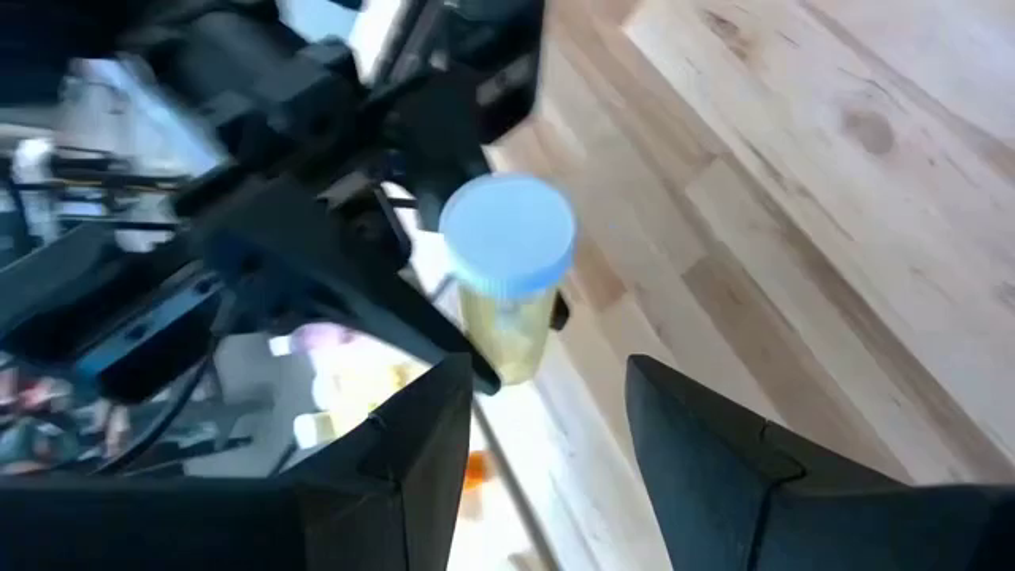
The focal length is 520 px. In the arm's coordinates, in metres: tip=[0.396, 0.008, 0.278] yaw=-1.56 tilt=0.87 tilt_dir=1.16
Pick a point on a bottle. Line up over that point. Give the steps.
Bottle: pixel (511, 310)
Where the gripper would land: (887, 312)
Error right in the image ≈ -0.007 m
Error up in the image ≈ 0.015 m
Image right, in the arm's axes = (cos(yaw), sin(yaw)) = (cos(-1.56), sin(-1.56)) = (0.011, -1.000)
Image up, in the arm's axes = (-sin(yaw), cos(yaw)) = (1.000, 0.011)
Move = error right × image right + error up × image up = -0.007 × (0.011, -1.000) + 0.015 × (1.000, 0.011) = (0.015, 0.007) m
Target = tip + move = (0.396, 0.008) + (0.015, 0.007) = (0.411, 0.015) m
Distance to move = √(0.015² + 0.007²) = 0.017 m
Already lined up (within 0.02 m)? 0.017 < 0.02, so yes
